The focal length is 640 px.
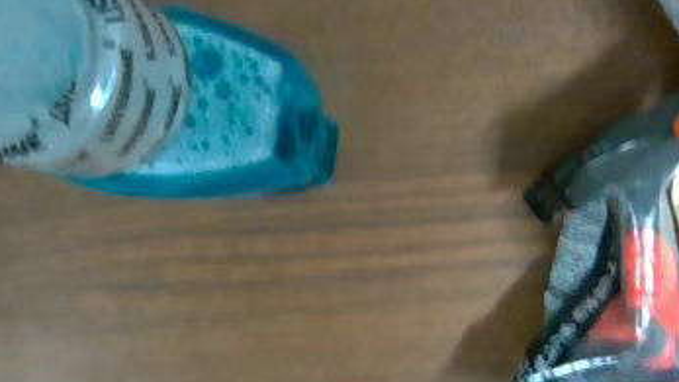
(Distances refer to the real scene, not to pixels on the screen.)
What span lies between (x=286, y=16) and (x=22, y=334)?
0.172 metres

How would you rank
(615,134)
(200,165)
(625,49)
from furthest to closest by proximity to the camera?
(625,49)
(615,134)
(200,165)

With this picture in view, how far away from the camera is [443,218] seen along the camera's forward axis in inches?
9.91

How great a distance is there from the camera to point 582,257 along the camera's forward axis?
0.787 ft

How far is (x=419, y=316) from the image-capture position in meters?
0.253

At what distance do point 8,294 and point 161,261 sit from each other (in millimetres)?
69

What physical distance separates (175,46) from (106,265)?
181 millimetres

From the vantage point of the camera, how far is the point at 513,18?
0.250 m

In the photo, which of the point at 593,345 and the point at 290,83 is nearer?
the point at 290,83

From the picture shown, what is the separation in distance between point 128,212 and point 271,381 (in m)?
0.090

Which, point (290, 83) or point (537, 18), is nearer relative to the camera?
point (290, 83)

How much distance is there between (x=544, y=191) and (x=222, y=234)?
0.407ft

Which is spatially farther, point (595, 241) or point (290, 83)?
point (595, 241)

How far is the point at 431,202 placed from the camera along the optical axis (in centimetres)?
25.2

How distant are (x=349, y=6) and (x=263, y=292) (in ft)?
0.389

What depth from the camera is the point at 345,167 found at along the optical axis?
0.253m

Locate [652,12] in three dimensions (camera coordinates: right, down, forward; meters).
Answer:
(0.118, -0.067, 0.248)

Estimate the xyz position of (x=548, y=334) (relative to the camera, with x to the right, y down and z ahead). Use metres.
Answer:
(0.076, 0.052, 0.234)

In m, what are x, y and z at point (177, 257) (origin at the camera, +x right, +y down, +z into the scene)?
(-0.067, 0.027, 0.256)

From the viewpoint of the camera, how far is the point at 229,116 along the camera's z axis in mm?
117

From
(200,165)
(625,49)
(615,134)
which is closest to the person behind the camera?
(200,165)

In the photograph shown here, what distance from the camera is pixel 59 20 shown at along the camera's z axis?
7.9 cm

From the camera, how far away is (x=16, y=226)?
0.848ft
